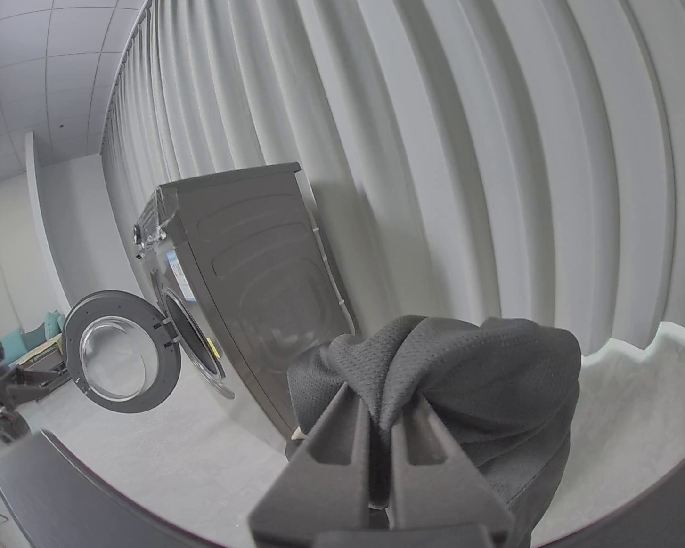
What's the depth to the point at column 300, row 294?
I'd estimate 0.682 m.
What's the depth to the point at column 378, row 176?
I'd estimate 0.707 m.
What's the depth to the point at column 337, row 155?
I'd estimate 0.802 m.
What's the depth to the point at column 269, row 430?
I'd estimate 0.630 m.
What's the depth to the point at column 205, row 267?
I'd estimate 0.485 m.
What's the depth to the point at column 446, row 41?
I'd estimate 0.438 m.
